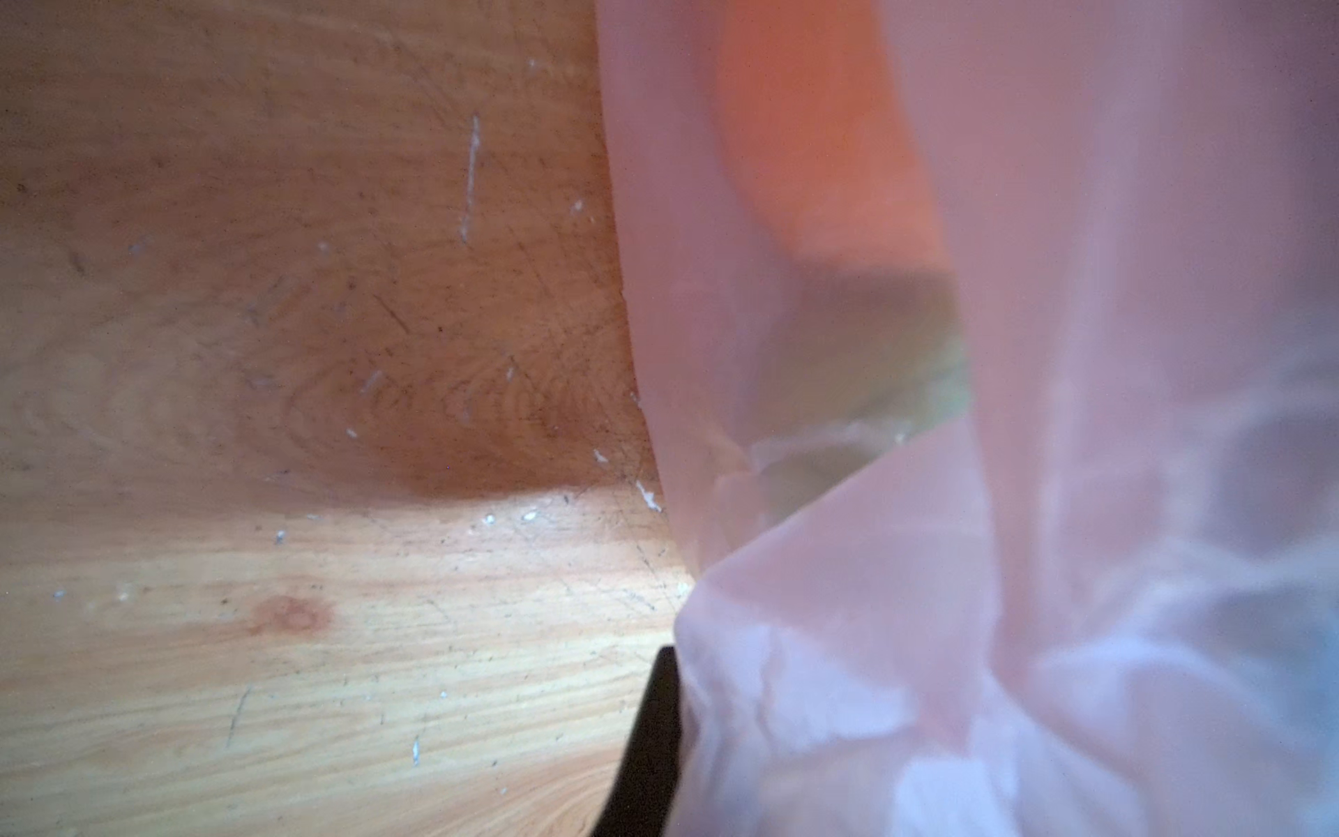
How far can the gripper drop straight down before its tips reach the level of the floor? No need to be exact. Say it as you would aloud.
Forty-six millimetres
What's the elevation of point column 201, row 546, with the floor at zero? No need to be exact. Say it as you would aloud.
Zero millimetres
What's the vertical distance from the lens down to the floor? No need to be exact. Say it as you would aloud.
One hundred eleven millimetres
